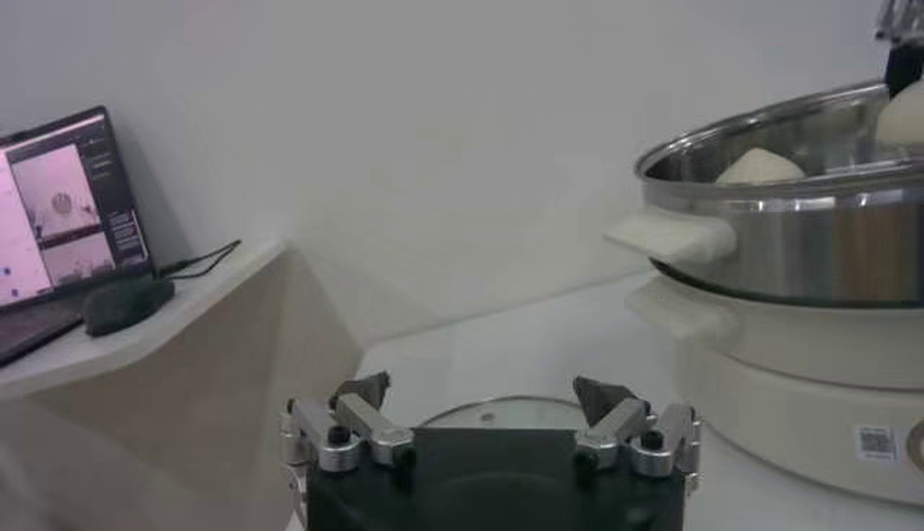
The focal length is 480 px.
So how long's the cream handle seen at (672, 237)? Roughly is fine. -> ~83 mm.
